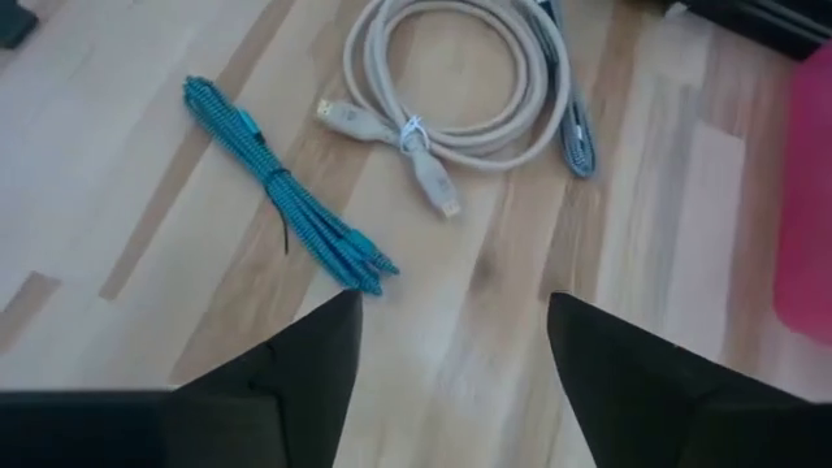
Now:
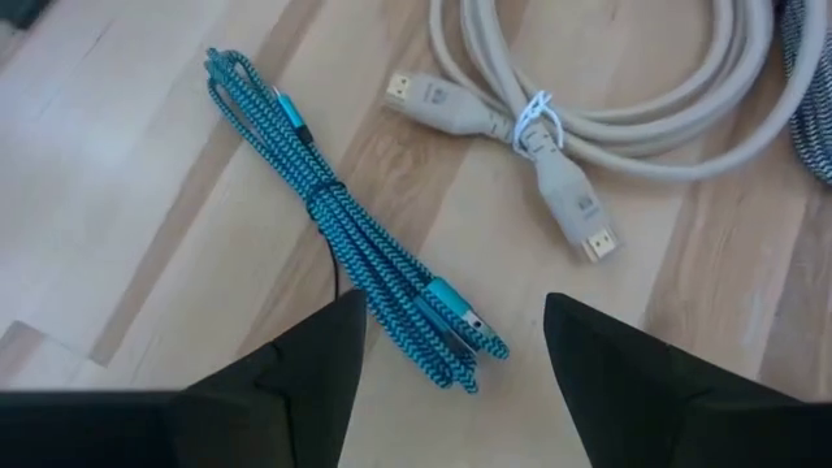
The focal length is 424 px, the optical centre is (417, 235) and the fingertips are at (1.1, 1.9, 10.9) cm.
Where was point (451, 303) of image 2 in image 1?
[365, 245]
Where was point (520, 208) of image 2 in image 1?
[404, 186]
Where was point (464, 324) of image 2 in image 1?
[373, 256]
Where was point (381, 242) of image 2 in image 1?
[317, 207]
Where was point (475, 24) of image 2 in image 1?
[373, 70]
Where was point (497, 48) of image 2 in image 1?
[387, 87]
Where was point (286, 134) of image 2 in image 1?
[249, 137]
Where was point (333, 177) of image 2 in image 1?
[283, 166]
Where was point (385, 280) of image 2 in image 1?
[321, 231]
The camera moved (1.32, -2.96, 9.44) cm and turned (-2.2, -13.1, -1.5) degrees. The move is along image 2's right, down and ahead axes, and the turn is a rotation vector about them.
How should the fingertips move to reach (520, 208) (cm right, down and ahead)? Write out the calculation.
In image 1: (404, 186)
Lens distortion: small
With the camera's turn undone = (404, 186) rotated by (2.2, 13.1, 1.5) degrees = (504, 169)
Parallax in y = 169 - 208 = -39 px
Pixels from centre = 169 - 235 = -66 px
Depth = (focal length × move down - pixels from centre × move ahead) / parallax = (424 × (-2.96) - (-66) × 9.44) / (-39) = (-1255.04 - (-623.04)) / (-39) = -632 / (-39) = 16.2 cm
Right of the camera = (x - centre x) × depth / focal length = (520 - 417) × 16.2 / 424 = 3.9 cm
Down from the camera = (y - centre y) × depth / focal length = (208 - 235) × 16.2 / 424 = -1.0 cm
From the fingertips = (right, down, depth) - fingertips = (3.9, -1.0, 16.2) - (1.1, 1.9, 10.9) = (2.8, -2.9, 5.3) cm
If I closed now, would that point be between the fingertips? no
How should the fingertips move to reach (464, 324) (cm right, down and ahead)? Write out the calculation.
In image 1: (373, 256)
Lens distortion: small
With the camera's turn undone = (373, 256) rotated by (2.2, 13.1, 1.5) degrees = (470, 240)
Parallax in y = 240 - 324 = -84 px
Pixels from centre = 240 - 235 = 5 px
Depth = (focal length × move down - pixels from centre × move ahead) / parallax = (424 × (-2.96) - 5 × 9.44) / (-84) = (-1255.04 - 47.2) / (-84) = -1302.24 / (-84) = 15.5 cm
Right of the camera = (x - centre x) × depth / focal length = (464 - 417) × 15.5 / 424 = 1.7 cm
Down from the camera = (y - centre y) × depth / focal length = (324 - 235) × 15.5 / 424 = 3.3 cm
From the fingertips = (right, down, depth) - fingertips = (1.7, 3.3, 15.5) - (1.1, 1.9, 10.9) = (0.6, 1.4, 4.6) cm
If I closed now, would that point be between the fingertips? no
